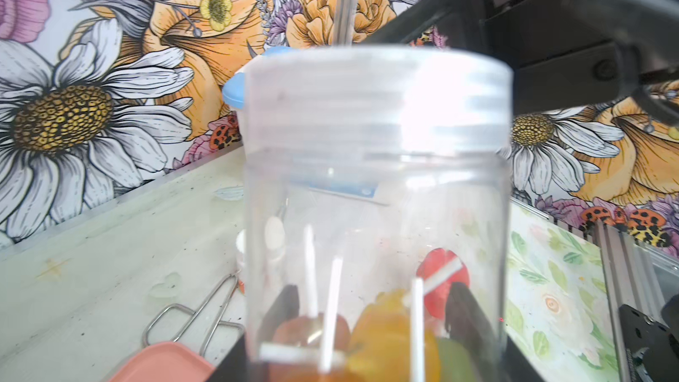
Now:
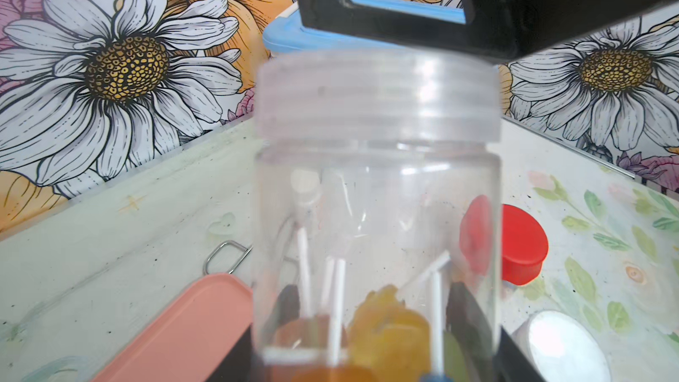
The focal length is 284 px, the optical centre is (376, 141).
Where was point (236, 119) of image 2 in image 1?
[182, 167]
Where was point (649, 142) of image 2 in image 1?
[556, 187]
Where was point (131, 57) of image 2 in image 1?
[70, 106]
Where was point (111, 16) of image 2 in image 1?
[53, 65]
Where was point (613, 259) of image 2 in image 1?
[535, 292]
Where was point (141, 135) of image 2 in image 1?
[69, 188]
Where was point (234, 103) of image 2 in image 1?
[181, 151]
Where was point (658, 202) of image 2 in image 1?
[566, 239]
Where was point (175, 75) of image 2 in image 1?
[119, 124]
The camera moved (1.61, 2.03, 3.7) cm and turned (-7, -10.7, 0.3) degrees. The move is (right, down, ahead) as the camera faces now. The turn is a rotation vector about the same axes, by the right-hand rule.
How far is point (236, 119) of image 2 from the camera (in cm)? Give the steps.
Same point in image 1: (182, 167)
Lens distortion: small
Corrected for the turn = (182, 167) rotated by (7, 10.7, -0.3) degrees = (252, 132)
Shift in x = 252 − 236 = 16 px
Pixels from centre = 252 − 376 = -124 px
Depth = (focal length × move right − pixels from centre × move ahead) ÷ shift = (284 × 1.61 − (-124) × 3.7) ÷ 16 = (457.24 − (-458.8)) ÷ 16 = 916.04 ÷ 16 = 57.3 cm
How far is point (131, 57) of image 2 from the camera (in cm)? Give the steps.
Same point in image 1: (70, 106)
Lens distortion: small
Corrected for the turn = (70, 106) rotated by (7, 10.7, -0.3) degrees = (162, 80)
Shift in x = 162 − 131 = 31 px
Pixels from centre = 162 − 376 = -214 px
Depth = (focal length × move right − pixels from centre × move ahead) ÷ shift = (284 × 1.61 − (-214) × 3.7) ÷ 31 = (457.24 − (-791.8)) ÷ 31 = 1249.04 ÷ 31 = 40.3 cm
